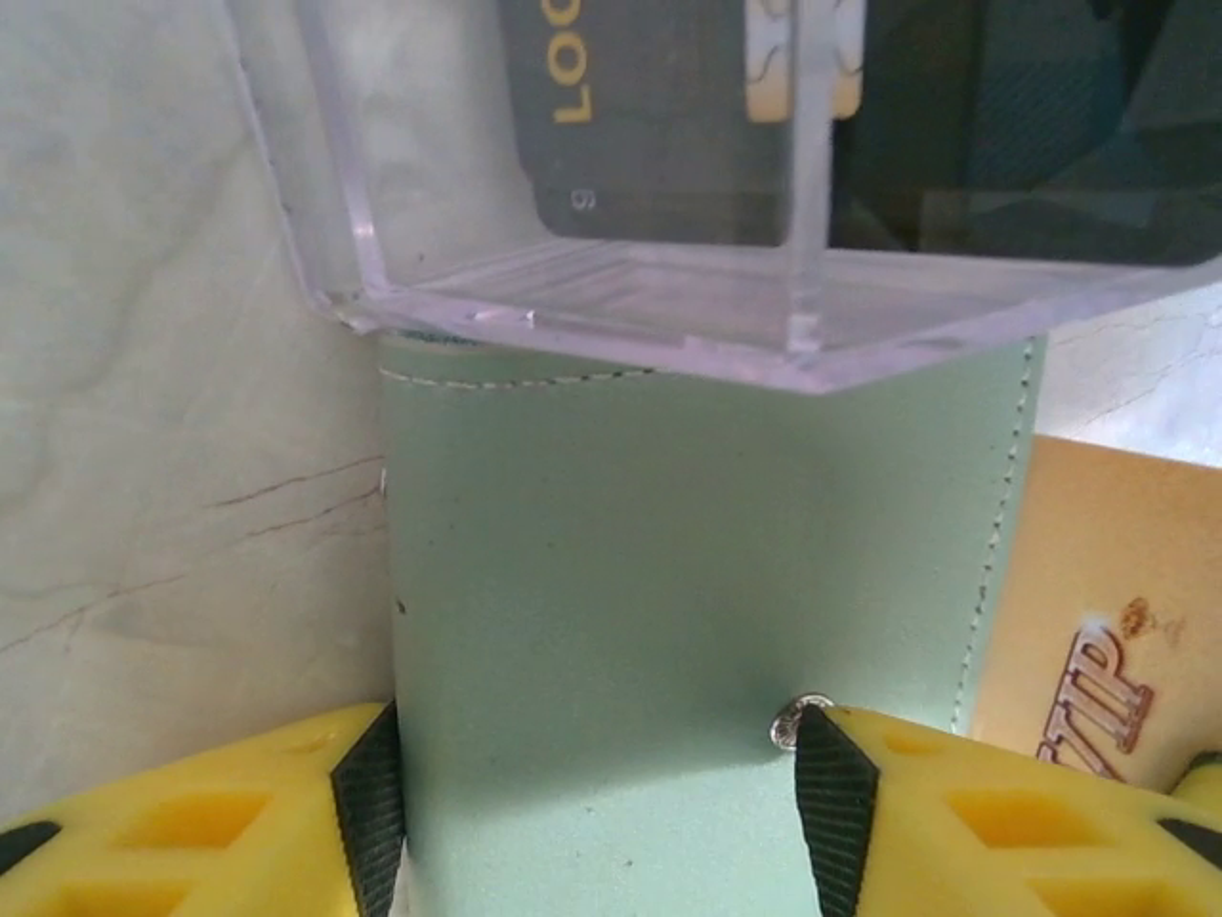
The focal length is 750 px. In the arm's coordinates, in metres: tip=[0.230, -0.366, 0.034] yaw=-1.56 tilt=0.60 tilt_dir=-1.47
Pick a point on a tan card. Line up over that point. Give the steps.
Tan card: at (1100, 682)
Going straight down, the gripper lands at: (606, 744)
Gap right in the image ≈ 0.054 m
Gap up in the image ≈ 0.005 m
Image right, in the arm's axes = (cos(yaw), sin(yaw)) = (cos(-1.56), sin(-1.56)) = (0.011, -1.000)
Image up, in the arm's axes = (-sin(yaw), cos(yaw)) = (1.000, 0.011)
Move = gap right × image right + gap up × image up = 0.054 × (0.011, -1.000) + 0.005 × (1.000, 0.011) = (0.006, -0.054) m
New position = tip + move = (0.230, -0.366) + (0.006, -0.054) = (0.236, -0.420) m
Distance to move = √(0.006² + (-0.054)²) = 0.054 m
Lined up before the move (within 0.02 m)? 0.054 ≥ 0.02, so no
